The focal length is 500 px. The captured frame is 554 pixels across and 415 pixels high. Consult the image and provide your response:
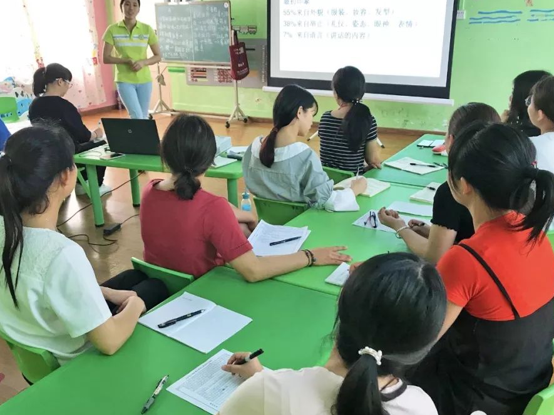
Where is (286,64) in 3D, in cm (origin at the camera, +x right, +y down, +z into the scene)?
(11, -170, 587)

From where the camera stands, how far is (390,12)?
17.1 ft

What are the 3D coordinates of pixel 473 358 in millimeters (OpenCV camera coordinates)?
(499, 383, 1280)

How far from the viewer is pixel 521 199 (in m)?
1.25

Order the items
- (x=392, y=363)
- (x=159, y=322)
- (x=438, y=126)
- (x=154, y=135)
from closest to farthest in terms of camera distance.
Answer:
(x=392, y=363), (x=159, y=322), (x=154, y=135), (x=438, y=126)

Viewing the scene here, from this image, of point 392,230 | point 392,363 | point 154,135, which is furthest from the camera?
point 154,135

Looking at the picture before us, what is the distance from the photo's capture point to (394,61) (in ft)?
17.4

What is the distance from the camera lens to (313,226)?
207 cm

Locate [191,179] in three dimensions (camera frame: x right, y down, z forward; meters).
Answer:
(-0.29, -0.09, 1.66)

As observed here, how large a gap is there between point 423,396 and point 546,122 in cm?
175

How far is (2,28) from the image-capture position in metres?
6.47

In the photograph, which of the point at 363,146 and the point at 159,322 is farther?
the point at 363,146

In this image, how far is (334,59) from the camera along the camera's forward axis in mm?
5665

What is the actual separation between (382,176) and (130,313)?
68.6 inches

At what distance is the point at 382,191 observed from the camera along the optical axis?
2.45 m

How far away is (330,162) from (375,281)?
7.43 ft

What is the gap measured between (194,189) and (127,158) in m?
1.78

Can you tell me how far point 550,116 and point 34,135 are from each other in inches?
79.1

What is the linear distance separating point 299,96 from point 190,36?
5354mm

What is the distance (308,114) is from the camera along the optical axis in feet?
7.62

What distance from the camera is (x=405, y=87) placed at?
5.26 m

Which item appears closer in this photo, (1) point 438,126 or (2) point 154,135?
(2) point 154,135

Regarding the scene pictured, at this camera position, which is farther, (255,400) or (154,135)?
(154,135)
